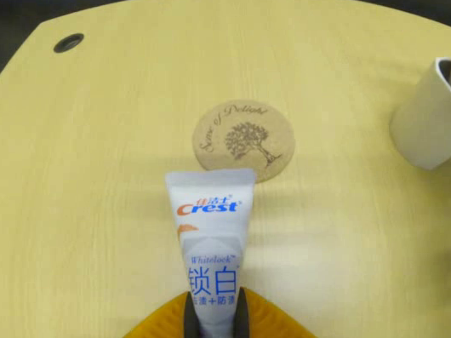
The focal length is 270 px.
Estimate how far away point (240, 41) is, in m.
0.333
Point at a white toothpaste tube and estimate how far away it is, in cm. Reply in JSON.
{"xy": [210, 195], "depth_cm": 11.3}
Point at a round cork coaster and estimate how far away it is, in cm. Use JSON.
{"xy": [244, 140], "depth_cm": 25.4}
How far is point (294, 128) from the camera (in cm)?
26.2
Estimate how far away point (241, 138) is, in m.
0.255
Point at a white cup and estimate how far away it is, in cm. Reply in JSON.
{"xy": [441, 118], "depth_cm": 16.4}
